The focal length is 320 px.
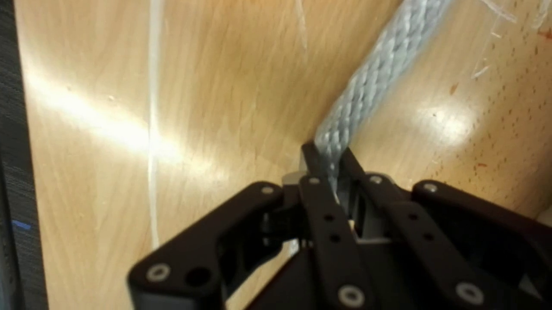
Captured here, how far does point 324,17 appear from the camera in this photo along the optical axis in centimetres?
13.4

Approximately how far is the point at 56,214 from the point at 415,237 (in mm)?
190

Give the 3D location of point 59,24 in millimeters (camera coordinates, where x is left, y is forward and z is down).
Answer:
(92, 134, -56)

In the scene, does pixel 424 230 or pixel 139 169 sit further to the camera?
pixel 139 169

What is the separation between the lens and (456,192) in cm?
11.8

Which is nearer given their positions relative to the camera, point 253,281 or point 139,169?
point 253,281

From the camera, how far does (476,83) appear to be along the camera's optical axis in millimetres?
150

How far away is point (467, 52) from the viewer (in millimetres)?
143

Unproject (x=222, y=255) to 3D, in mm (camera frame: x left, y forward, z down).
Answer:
(16, 93, 29)

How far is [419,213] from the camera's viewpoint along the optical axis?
9.8 centimetres

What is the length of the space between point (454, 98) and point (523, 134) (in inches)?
1.80

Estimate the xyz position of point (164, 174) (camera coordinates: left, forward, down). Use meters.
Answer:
(0.060, 0.167, 0.009)

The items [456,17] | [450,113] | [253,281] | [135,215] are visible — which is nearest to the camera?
[253,281]

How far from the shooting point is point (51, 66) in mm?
143

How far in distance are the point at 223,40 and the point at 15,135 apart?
0.119 meters

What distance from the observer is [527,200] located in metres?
0.183

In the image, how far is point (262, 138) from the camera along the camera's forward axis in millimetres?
159

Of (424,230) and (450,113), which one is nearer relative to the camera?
(424,230)

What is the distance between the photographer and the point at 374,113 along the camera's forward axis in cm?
15.4

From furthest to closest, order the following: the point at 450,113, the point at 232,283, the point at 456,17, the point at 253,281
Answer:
the point at 450,113 → the point at 456,17 → the point at 253,281 → the point at 232,283

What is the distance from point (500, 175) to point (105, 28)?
21.0 centimetres

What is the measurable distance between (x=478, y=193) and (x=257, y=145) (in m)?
0.128

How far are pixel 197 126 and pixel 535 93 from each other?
164 mm
